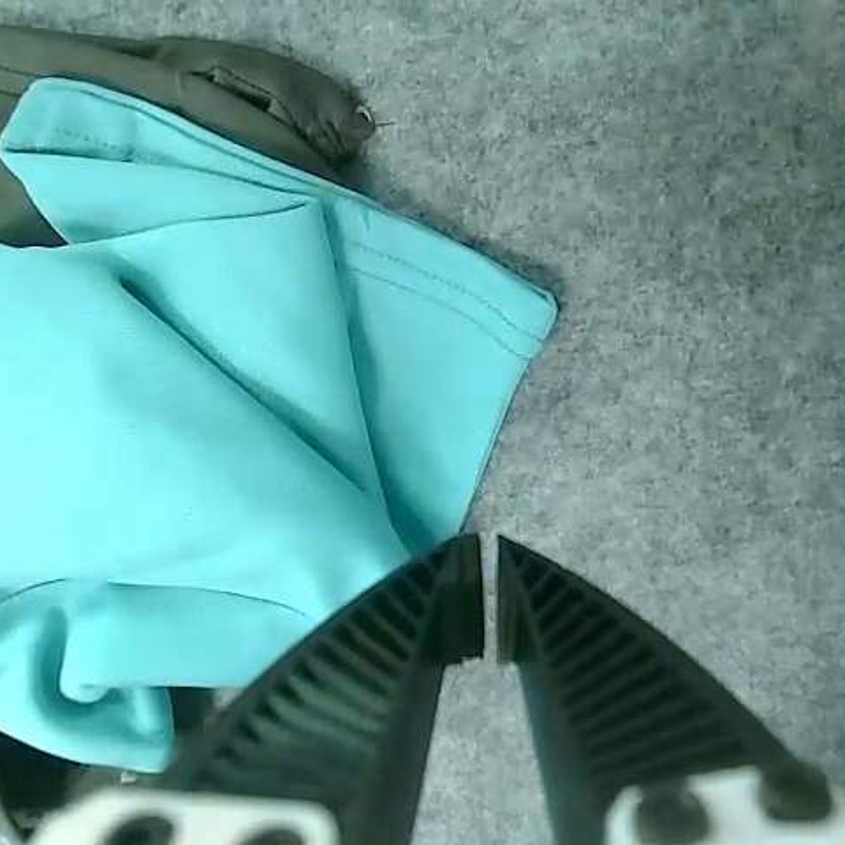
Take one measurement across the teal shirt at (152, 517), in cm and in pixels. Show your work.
Actual span ≈ 13.9 cm
Edge pixels: (51, 752), (302, 172)
Apparent span = √((302 - 51)² + (752 - 172)²) = 632 px
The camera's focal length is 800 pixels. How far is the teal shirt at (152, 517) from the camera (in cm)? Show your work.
Depth = focal length · actual span / apparent span = 800 · 13.9 / 632 = 17.6 cm
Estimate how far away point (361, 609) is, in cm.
11.6
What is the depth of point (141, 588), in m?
0.180
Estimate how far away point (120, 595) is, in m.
0.179
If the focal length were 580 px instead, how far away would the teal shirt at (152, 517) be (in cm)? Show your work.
Depth = focal length · actual span / apparent span = 580 · 13.9 / 632 = 12.8 cm
